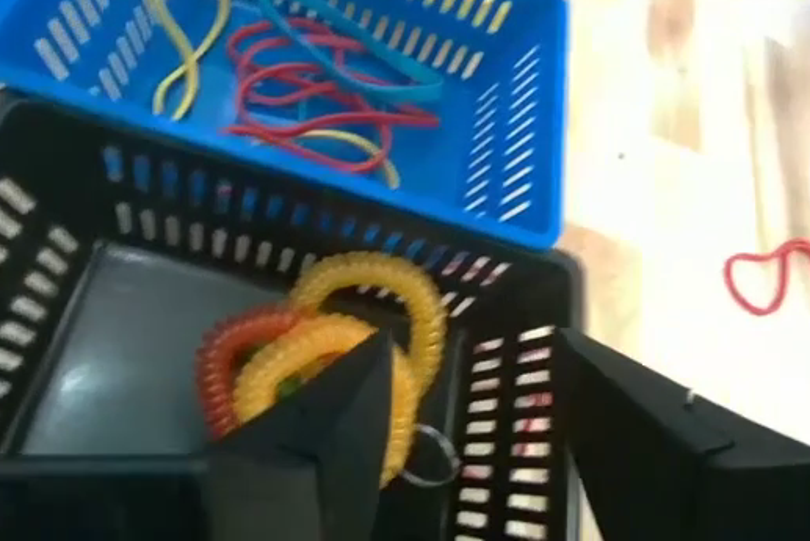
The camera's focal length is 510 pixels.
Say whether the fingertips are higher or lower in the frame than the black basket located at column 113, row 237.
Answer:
Lower
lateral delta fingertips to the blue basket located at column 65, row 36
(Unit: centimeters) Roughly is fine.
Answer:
Left: 11 centimeters
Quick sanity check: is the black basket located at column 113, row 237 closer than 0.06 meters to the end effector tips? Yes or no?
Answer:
No
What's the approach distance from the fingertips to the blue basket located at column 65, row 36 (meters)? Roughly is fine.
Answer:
0.06 meters
